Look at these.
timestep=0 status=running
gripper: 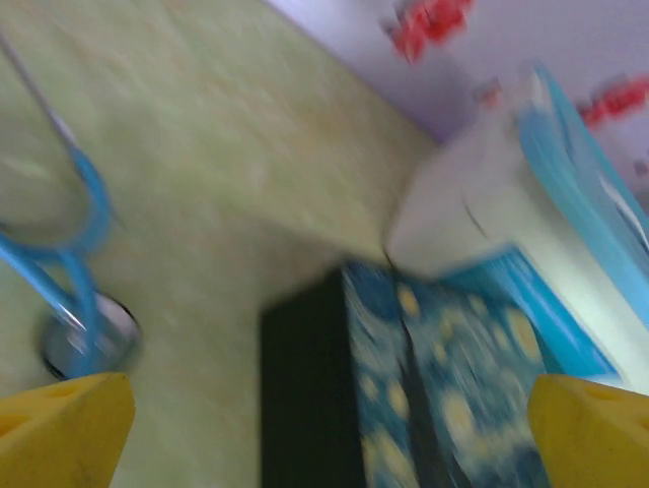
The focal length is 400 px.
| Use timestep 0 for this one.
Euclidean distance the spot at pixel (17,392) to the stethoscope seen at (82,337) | 3 centimetres |
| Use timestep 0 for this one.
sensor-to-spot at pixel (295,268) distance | 32 centimetres |
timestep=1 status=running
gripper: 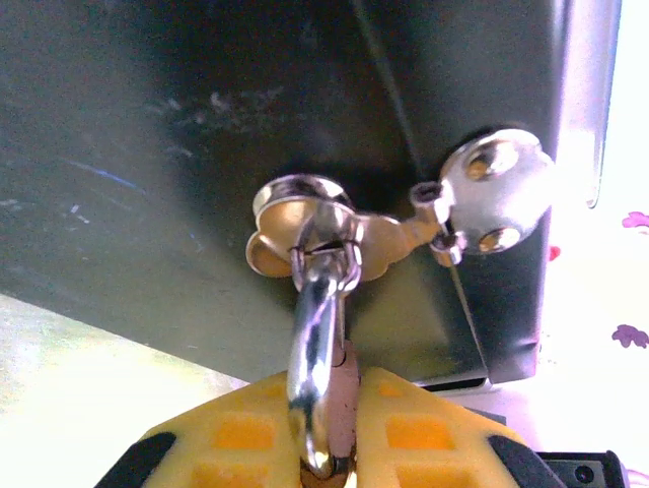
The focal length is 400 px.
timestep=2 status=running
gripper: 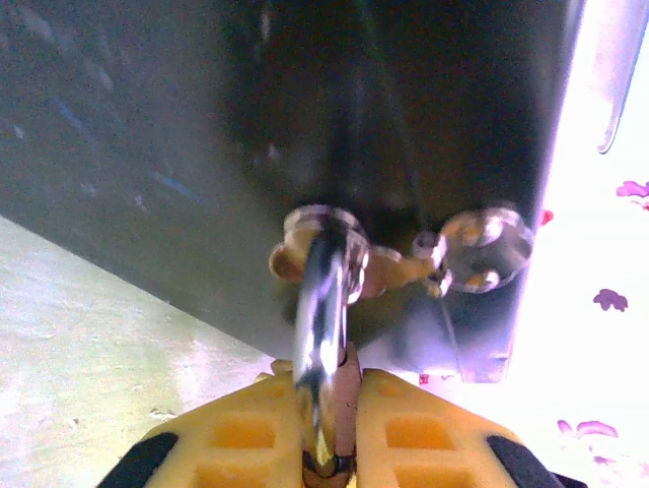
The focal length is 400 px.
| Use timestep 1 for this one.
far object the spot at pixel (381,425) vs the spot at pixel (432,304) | The spot at pixel (432,304) |
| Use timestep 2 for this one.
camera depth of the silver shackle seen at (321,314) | 6 centimetres |
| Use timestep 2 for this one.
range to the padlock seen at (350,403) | 8 centimetres |
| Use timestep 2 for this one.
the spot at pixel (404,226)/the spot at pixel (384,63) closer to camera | The spot at pixel (384,63) |
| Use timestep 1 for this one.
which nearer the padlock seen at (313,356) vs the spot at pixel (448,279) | The padlock seen at (313,356) |
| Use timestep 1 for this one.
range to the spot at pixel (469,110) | 5 centimetres |
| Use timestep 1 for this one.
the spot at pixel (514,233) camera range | 6 centimetres |
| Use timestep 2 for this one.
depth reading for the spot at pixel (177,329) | 12 centimetres |
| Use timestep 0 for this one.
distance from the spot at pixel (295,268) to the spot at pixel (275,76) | 22 centimetres |
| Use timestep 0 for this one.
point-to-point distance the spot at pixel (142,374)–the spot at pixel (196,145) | 17 centimetres |
